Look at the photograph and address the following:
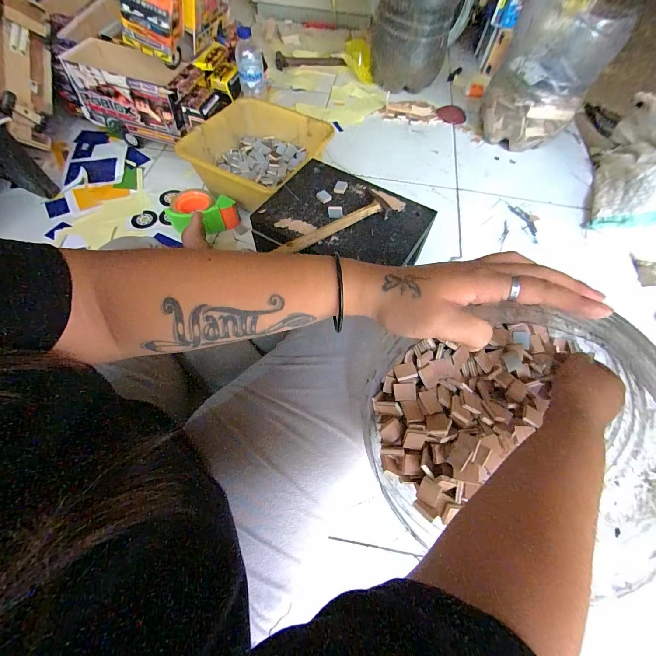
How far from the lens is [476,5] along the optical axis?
1.069 meters

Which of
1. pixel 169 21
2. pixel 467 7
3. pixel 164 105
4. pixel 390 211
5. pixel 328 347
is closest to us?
pixel 328 347

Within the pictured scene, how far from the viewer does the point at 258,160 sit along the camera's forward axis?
73.7 centimetres

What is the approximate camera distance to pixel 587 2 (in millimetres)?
950

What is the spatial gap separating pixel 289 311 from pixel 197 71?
0.825 metres

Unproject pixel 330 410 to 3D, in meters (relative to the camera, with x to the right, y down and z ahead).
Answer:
(0.003, 0.087, 0.326)

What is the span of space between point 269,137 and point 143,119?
30.0 centimetres

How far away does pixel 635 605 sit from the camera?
431 millimetres

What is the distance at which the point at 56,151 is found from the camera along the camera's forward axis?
2.673 feet

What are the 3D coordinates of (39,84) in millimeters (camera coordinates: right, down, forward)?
(-727, -613, 777)

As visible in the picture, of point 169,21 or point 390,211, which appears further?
point 169,21

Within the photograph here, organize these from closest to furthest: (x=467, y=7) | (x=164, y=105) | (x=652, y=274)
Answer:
(x=164, y=105), (x=652, y=274), (x=467, y=7)

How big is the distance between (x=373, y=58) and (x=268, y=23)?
61.5 cm

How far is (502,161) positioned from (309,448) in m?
0.981

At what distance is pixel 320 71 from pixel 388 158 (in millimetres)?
537

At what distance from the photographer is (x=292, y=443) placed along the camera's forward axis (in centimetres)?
31.5

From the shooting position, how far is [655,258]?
788 millimetres

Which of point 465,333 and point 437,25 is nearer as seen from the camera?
point 465,333

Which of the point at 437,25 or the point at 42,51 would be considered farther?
the point at 437,25

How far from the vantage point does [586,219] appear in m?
0.768

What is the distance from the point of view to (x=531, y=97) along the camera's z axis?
794 mm

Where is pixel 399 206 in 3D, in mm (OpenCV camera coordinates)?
(132, -226, 571)

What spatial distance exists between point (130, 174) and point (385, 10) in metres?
0.852
